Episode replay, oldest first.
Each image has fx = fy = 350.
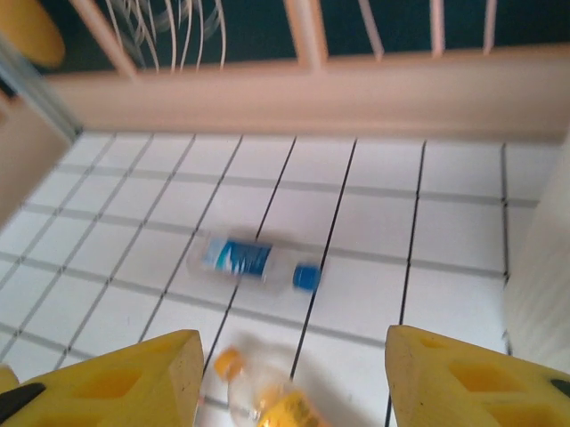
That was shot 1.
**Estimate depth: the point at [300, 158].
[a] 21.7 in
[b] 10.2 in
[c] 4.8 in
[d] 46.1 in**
[a] 21.7 in

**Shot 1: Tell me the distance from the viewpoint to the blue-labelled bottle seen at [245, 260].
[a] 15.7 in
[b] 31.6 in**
[a] 15.7 in

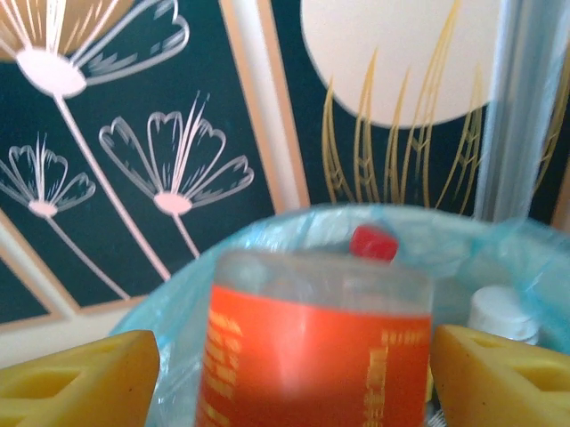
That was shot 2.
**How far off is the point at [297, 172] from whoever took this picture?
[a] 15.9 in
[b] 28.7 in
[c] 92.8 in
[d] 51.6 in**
[a] 15.9 in

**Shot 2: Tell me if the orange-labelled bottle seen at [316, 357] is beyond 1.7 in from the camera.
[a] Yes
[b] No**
[a] Yes

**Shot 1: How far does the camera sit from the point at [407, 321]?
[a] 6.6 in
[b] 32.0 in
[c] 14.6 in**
[c] 14.6 in

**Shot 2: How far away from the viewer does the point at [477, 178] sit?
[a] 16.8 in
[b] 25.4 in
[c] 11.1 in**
[a] 16.8 in

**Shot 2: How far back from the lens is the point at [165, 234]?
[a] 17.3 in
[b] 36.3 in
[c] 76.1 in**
[a] 17.3 in

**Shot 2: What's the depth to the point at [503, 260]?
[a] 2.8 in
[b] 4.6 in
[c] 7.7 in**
[c] 7.7 in

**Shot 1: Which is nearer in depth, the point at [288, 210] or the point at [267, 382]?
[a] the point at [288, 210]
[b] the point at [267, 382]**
[b] the point at [267, 382]

